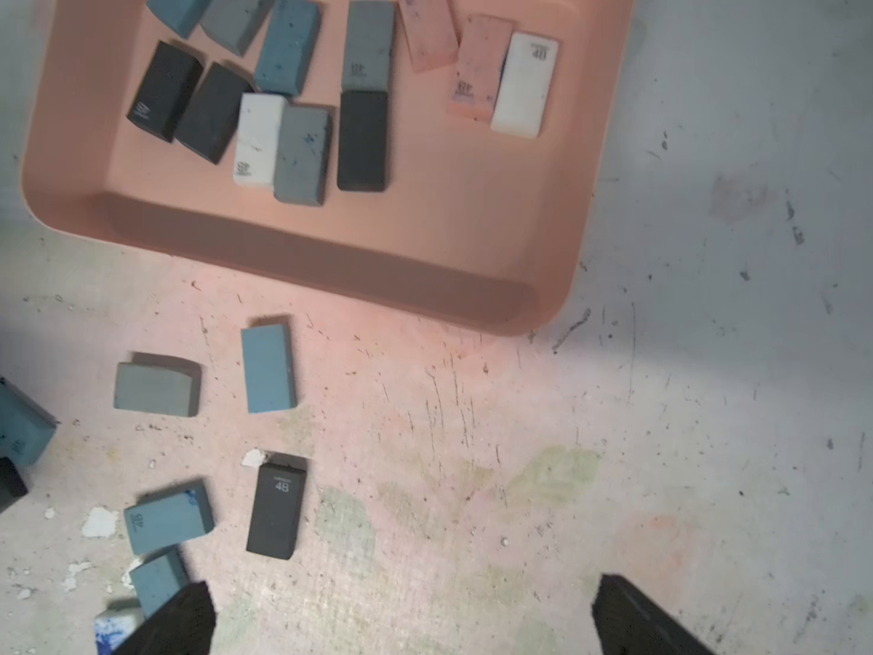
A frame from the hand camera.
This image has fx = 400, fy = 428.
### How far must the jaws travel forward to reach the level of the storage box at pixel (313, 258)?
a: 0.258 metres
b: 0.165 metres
b

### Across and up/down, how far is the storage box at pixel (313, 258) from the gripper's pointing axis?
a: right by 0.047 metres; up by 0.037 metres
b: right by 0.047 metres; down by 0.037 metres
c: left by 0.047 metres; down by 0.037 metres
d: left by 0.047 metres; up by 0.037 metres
d

